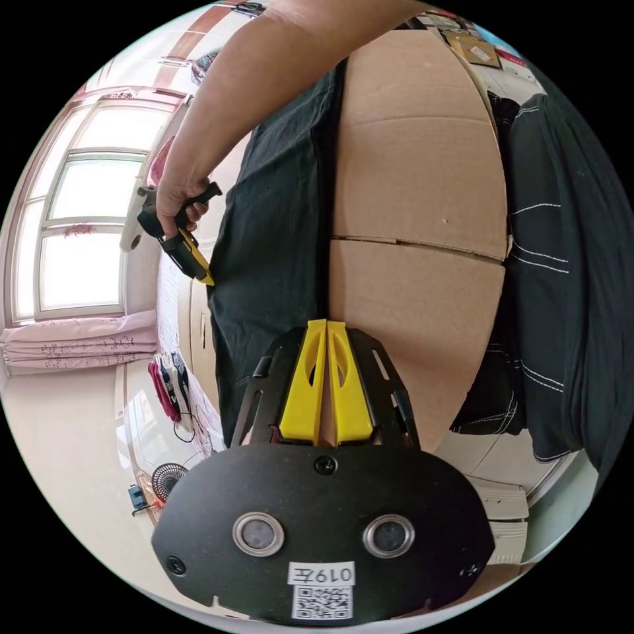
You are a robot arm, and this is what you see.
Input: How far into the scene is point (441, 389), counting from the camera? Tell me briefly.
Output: The camera is separated from point (441, 389) by 21.2 cm.
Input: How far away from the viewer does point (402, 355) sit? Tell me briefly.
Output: The range from the camera to point (402, 355) is 24.8 cm.
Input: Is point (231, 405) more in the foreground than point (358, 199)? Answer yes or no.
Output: No
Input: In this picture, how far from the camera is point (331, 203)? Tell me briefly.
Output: The z-distance from the camera to point (331, 203) is 29.2 cm.
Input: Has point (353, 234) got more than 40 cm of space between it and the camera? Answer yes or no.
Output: No
